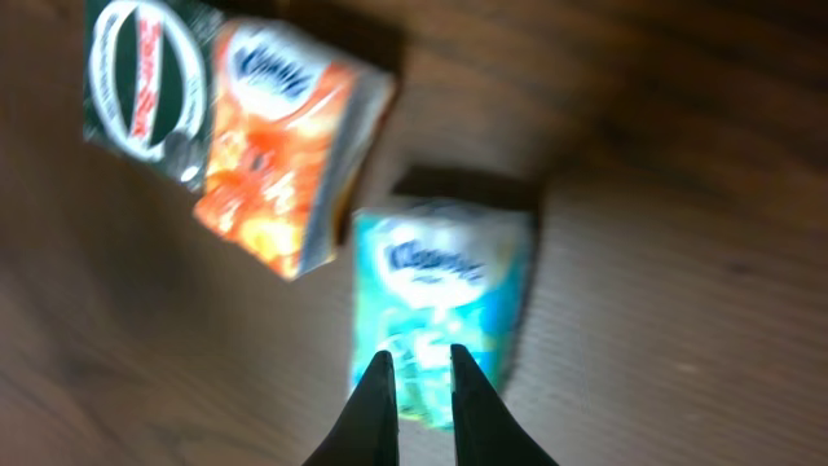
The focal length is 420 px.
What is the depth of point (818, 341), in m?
0.118
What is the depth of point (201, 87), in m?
0.140
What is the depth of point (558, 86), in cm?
12.4
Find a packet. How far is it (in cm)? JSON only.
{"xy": [444, 250], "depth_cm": 11.9}
